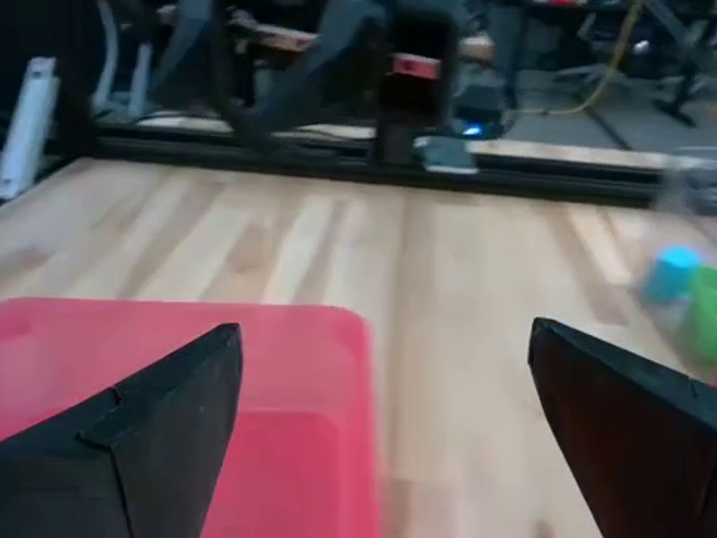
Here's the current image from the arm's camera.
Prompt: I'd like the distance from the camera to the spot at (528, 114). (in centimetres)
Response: I'd say 339.3 cm.

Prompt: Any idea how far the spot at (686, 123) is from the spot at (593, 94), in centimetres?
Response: About 74.1 cm apart.

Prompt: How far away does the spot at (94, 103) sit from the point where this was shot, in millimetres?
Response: Its depth is about 539 mm.

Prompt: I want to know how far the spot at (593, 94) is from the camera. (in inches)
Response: 153.9 in or so.

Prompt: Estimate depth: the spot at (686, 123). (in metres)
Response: Its depth is about 3.423 m.

